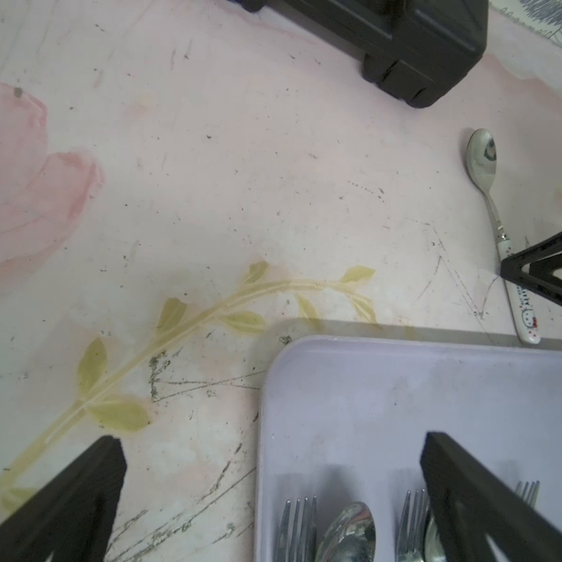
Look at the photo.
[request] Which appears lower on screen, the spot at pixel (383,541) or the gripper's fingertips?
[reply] the spot at pixel (383,541)
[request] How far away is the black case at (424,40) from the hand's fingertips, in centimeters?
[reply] 26.7cm
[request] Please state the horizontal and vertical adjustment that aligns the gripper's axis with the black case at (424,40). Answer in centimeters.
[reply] right by 10.7cm, up by 12.7cm
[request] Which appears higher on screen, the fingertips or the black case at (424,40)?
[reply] the black case at (424,40)
